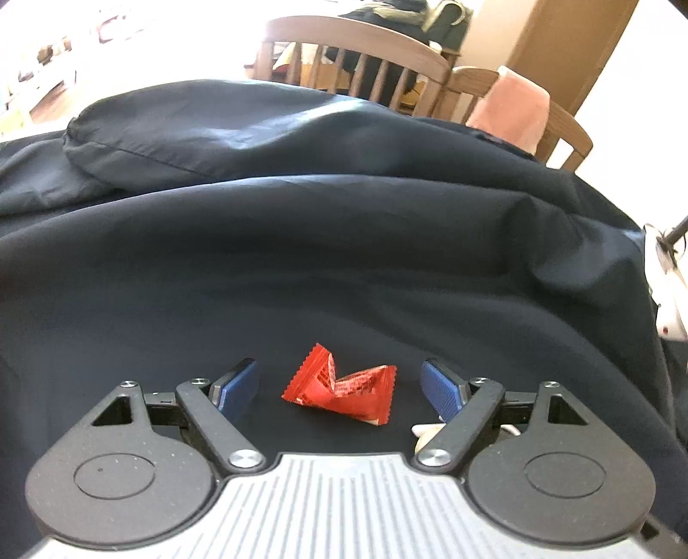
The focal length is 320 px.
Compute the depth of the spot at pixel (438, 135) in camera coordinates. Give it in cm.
20.0 cm from the camera.
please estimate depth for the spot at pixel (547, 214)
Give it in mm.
198 mm from the camera.
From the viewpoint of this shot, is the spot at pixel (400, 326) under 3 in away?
no
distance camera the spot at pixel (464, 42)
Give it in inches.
About 49.9 in.
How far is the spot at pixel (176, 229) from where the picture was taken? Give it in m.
The depth is 0.150 m.
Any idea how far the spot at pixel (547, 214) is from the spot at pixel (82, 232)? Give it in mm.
Estimated: 302 mm.
